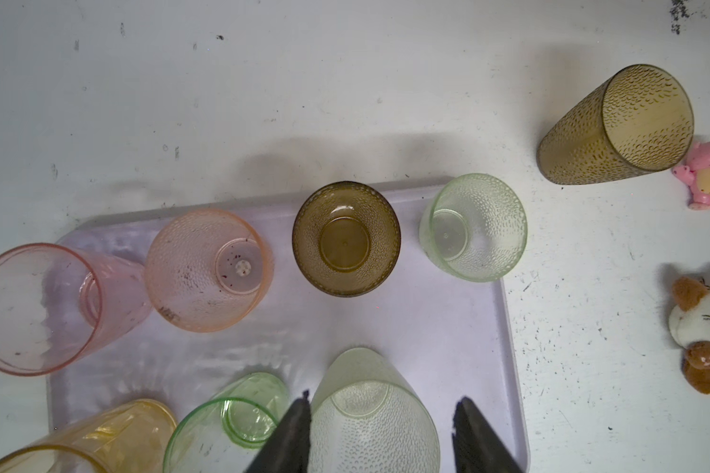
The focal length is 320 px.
My fingers vs the pale lavender rectangular tray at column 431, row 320: how far apart, left to right? Measure in metres. Roughly is fine. For the pale lavender rectangular tray: 0.05 metres to the right.
Could you estimate how far the smooth pink translucent tumbler at column 55, row 301 is from the fingertips of the gripper? Measure in metres. Roughly is fine. The smooth pink translucent tumbler at column 55, row 301 is 0.30 metres away.
